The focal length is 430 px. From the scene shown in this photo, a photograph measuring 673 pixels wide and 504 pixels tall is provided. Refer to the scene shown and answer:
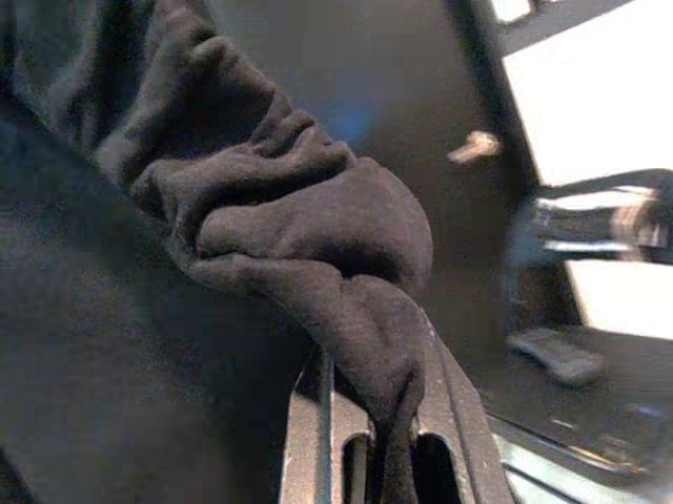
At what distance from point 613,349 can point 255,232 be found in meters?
0.986

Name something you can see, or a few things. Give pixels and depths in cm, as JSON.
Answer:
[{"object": "cloth", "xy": [314, 230], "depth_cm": 8.9}]

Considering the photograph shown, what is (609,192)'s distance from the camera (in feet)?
2.514

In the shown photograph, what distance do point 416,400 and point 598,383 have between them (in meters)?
0.909

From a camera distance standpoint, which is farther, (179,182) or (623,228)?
(623,228)

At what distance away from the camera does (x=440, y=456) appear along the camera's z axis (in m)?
0.065

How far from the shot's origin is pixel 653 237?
73.3 cm

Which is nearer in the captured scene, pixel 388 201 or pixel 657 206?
pixel 388 201

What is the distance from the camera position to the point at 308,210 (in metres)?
0.093

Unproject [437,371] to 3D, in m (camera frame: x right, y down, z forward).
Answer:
(0.018, 0.022, 0.074)

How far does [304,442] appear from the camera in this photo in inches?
2.60

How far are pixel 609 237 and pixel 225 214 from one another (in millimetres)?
838

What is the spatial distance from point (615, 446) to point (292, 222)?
29.50 inches

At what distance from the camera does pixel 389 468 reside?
0.219ft

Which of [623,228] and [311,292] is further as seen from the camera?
[623,228]

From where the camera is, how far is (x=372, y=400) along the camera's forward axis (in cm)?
7.0

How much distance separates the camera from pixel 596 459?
615 millimetres

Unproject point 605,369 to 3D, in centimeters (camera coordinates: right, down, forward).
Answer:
(52.6, 23.9, 82.5)
